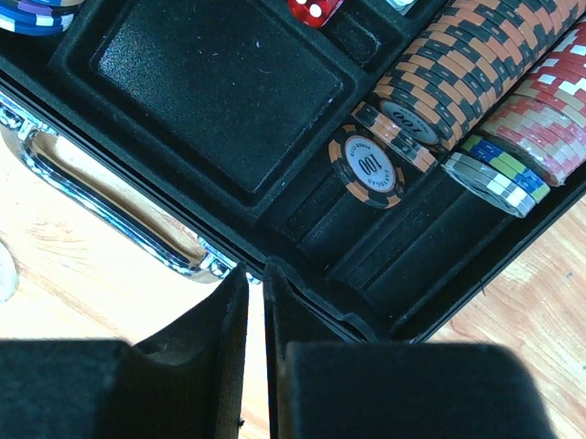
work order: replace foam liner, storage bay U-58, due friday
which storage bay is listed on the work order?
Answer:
the work order lists bay U-58.
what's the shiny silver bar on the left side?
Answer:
it's the carrying handle of the case.
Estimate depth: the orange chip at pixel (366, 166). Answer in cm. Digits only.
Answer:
17.1
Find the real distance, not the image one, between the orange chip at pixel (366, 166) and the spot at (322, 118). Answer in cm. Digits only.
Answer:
2.9
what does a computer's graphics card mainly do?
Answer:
it renders the images and video that show up on the screen.
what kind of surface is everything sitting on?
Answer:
it's a light wood-look surface.
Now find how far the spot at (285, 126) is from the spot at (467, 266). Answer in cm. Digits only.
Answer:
10.6
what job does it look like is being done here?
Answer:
sorting poker chips into a case
